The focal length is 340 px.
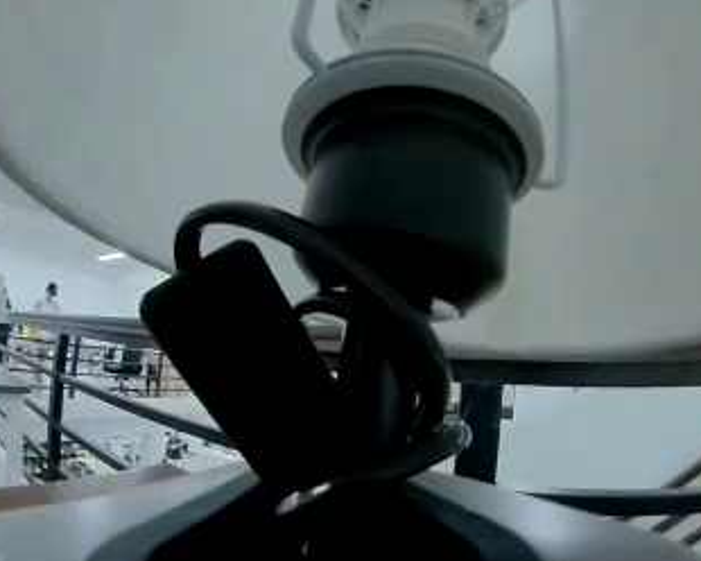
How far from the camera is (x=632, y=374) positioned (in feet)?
1.26

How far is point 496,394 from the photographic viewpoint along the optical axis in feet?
1.47

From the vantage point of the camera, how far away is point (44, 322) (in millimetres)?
1155

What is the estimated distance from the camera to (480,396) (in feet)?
1.50

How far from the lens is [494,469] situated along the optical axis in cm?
42.4

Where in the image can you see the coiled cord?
(408, 320)

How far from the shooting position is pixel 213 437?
66.3 cm
